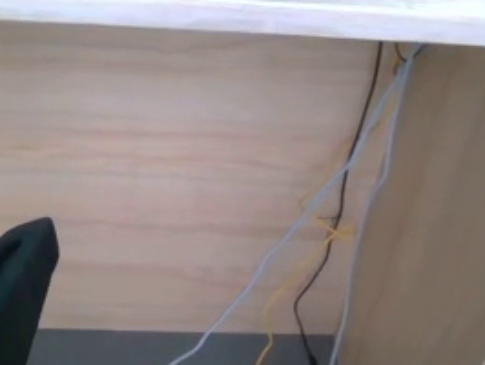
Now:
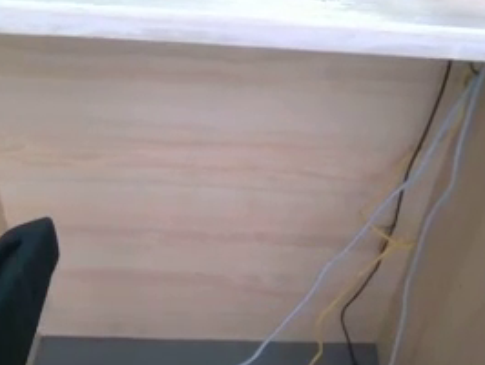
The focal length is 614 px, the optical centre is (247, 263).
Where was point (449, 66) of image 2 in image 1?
[379, 53]
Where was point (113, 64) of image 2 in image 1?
[46, 54]
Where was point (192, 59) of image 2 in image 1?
[124, 48]
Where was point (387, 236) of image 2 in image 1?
[330, 226]
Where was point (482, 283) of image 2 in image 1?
[411, 271]
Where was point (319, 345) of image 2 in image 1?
[270, 336]
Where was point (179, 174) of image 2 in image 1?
[121, 164]
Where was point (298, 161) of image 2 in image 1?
[238, 151]
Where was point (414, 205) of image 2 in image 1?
[358, 194]
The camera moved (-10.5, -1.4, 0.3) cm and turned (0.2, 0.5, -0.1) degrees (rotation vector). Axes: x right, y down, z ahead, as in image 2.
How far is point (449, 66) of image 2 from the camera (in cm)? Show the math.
Same point in image 1: (379, 53)
Lens distortion: small
With the camera's turn undone = (379, 53) rotated by (-0.2, -0.5, 0.1) degrees = (374, 56)
Disparity in x = 374 - 449 = -75 px
Pixels from centre = 374 - 247 = 127 px
Depth = (focal length · move right - pixels from centre · move ahead) / disparity = (614 · (-10.5) - 127 · 0.3) / (-75) = (-6447 - 38.1) / (-75) = -6485.1 / (-75) = 86.5 cm
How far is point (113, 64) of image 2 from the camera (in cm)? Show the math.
Same point in image 1: (46, 54)
Lens distortion: small
With the camera's turn undone = (46, 54) rotated by (-0.2, -0.5, 0.1) degrees = (41, 55)
Disparity in x = 41 - 113 = -72 px
Pixels from centre = 41 - 247 = -206 px
Depth = (focal length · move right - pixels from centre · move ahead) / disparity = (614 · (-10.5) - (-206) · 0.3) / (-72) = (-6447 - (-61.8)) / (-72) = -6385.2 / (-72) = 88.7 cm
